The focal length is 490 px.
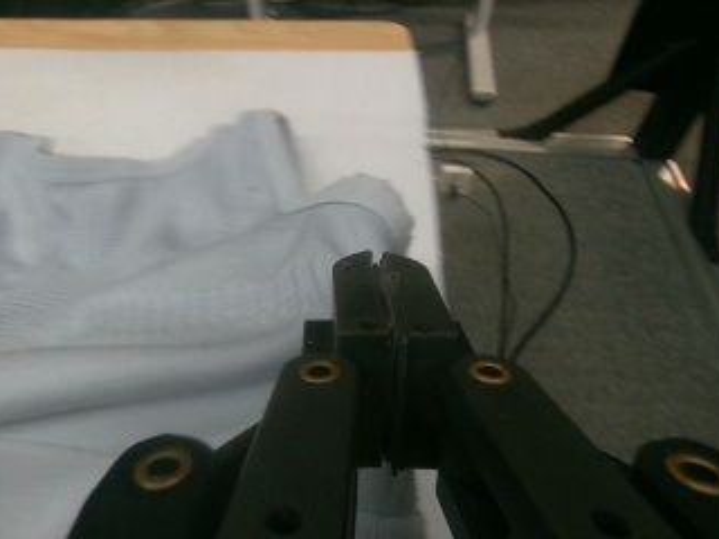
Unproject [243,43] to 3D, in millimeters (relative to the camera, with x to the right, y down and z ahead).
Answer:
(-106, -206, 437)

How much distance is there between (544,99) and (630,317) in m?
0.762

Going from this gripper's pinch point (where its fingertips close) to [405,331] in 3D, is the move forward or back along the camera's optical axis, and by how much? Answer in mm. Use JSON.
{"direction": "back", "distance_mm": 32}

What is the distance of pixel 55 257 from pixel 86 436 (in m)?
0.106

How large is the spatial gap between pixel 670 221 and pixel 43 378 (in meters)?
1.222

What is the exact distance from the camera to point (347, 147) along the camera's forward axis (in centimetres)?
31.5

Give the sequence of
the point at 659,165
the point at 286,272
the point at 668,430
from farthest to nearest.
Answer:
the point at 659,165 > the point at 668,430 > the point at 286,272

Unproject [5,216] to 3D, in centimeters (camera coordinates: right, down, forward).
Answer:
(-19.5, -2.9, 25.5)

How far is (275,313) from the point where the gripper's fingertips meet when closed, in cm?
10.8

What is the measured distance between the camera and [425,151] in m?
0.313

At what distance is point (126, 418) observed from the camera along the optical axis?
7.53 inches

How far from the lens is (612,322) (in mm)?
959

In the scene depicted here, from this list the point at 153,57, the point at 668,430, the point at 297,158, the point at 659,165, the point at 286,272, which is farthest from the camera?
the point at 659,165

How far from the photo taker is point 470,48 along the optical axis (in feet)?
5.104

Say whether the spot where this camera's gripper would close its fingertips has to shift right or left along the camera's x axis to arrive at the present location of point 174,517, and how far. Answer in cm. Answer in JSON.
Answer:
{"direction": "left", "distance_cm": 2.0}

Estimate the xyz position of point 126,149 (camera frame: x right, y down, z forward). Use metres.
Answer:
(-0.153, -0.079, 0.309)

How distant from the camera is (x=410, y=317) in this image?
8.5 cm

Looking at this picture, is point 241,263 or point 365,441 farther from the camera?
point 241,263

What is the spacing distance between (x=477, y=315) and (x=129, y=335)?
2.725 feet

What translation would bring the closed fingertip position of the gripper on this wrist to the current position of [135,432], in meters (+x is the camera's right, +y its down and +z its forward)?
(-0.091, 0.059, 0.077)

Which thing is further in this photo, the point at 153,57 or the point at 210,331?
the point at 153,57

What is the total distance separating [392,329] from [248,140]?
0.230 m

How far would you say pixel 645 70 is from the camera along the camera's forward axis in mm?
1127

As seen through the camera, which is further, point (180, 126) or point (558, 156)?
point (558, 156)

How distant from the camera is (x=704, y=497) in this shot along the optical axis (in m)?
0.054

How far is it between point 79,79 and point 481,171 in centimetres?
100.1

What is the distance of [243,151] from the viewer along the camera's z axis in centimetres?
28.1
